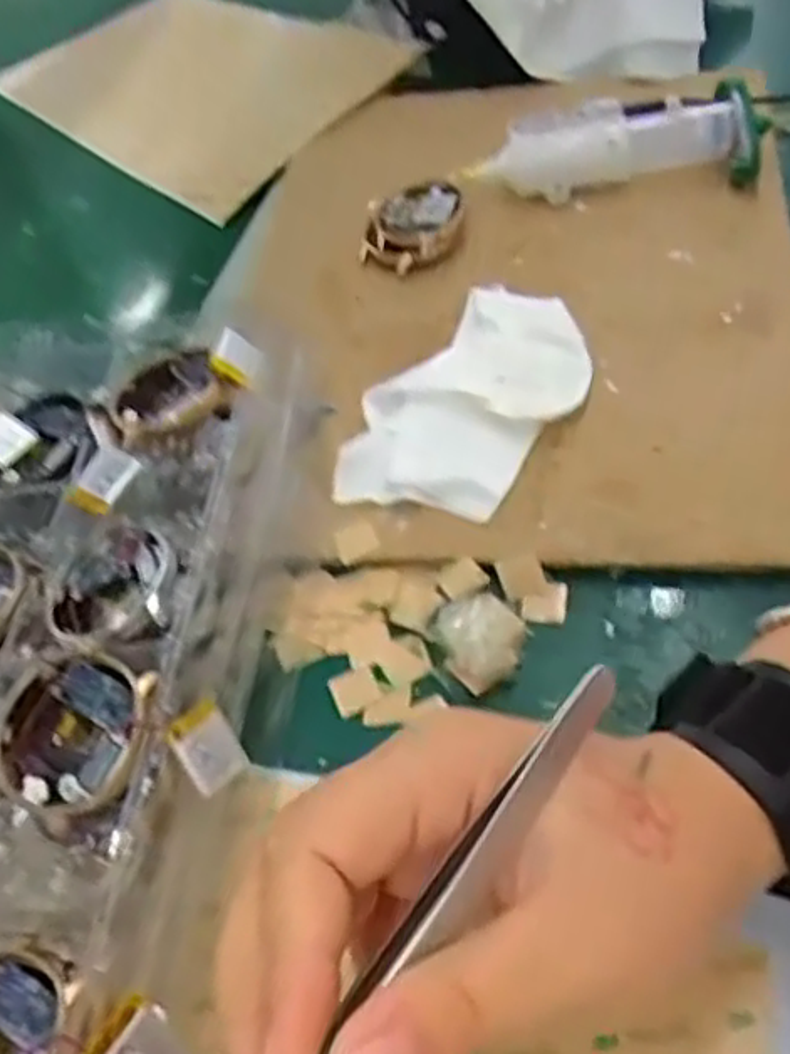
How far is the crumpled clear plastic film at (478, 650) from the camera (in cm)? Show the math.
Edge pixels: (445, 604), (512, 675)
True size ~ 3.3 cm
Size in the image = sqrt((512 - 445)**2 + (675 - 604)**2) = 98 px
Focal length ~ 980 px
Depth = focal length * true size / size in the image = 980 * 3.3 / 98 = 33.0 cm
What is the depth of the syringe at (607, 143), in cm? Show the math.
Edge pixels: (456, 178), (758, 147)
True size ~ 14.5 cm
Size in the image = sqrt((758 - 456)**2 + (178 - 147)**2) = 304 px
Depth = focal length * true size / size in the image = 980 * 14.5 / 304 = 46.7 cm
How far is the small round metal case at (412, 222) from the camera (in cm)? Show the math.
Edge pixels: (365, 227), (461, 227)
True size ~ 4.5 cm
Size in the image = 461 - 365 = 96 px
Depth = focal length * true size / size in the image = 980 * 4.5 / 96 = 45.9 cm
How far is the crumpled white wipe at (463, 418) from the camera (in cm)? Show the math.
Edge pixels: (553, 298), (388, 505)
True size ~ 10.5 cm
Size in the image = sqrt((553 - 388)**2 + (505 - 298)**2) = 265 px
Depth = focal length * true size / size in the image = 980 * 10.5 / 265 = 38.8 cm
